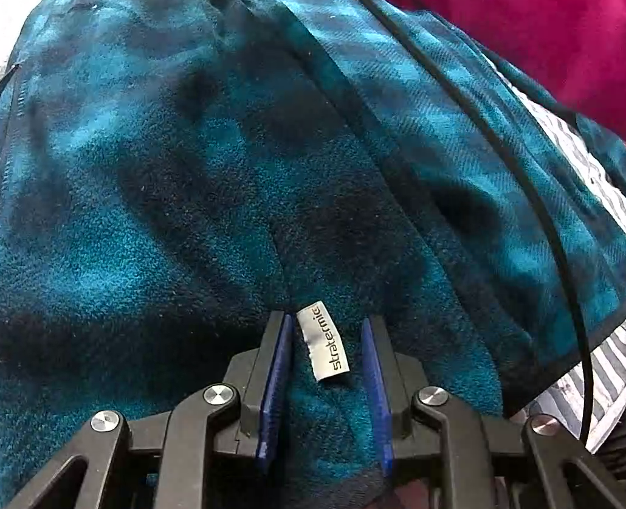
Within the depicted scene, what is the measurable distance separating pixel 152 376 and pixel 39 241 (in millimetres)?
53

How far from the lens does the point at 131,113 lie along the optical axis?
4.65 inches

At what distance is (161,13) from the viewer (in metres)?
0.160

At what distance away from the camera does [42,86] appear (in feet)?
0.400

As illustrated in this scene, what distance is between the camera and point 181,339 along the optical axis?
9.7 centimetres

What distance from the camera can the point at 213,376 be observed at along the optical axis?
103 mm

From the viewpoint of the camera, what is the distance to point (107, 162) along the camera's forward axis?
10.5 centimetres

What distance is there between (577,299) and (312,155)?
0.539 feet

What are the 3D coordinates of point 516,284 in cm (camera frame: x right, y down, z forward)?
(10.2, 1.6, 16.6)

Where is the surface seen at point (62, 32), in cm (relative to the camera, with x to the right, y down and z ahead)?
(-13.8, -11.6, 13.9)

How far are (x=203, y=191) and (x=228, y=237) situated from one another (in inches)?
0.74

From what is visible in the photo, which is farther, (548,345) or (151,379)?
(548,345)

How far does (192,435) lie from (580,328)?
0.621ft

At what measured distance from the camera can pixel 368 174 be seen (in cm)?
14.9

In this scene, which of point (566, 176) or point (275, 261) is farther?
point (566, 176)

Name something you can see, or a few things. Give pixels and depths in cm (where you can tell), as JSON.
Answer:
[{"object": "white label", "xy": [325, 342], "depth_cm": 11.7}, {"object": "black cable", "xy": [522, 177]}]

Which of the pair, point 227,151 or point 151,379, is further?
point 227,151

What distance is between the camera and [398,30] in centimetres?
26.0
